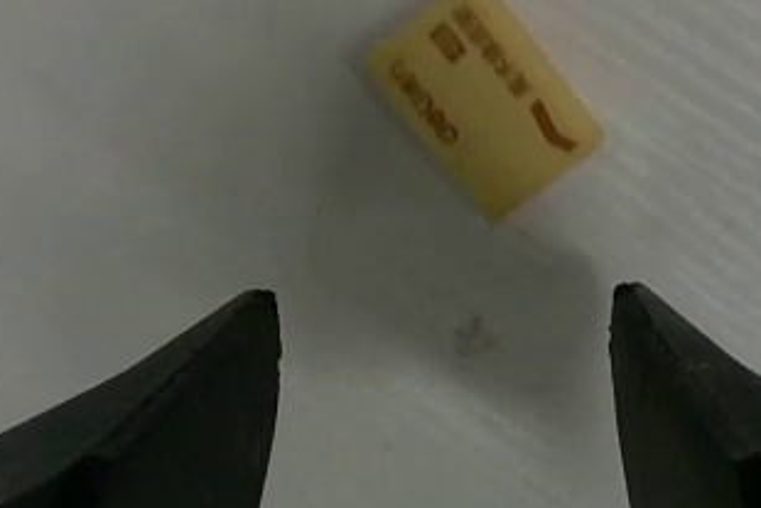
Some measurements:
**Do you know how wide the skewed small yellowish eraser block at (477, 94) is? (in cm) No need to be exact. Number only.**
2

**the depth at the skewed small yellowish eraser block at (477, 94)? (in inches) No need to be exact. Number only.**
6

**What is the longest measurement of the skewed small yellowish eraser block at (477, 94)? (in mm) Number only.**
33

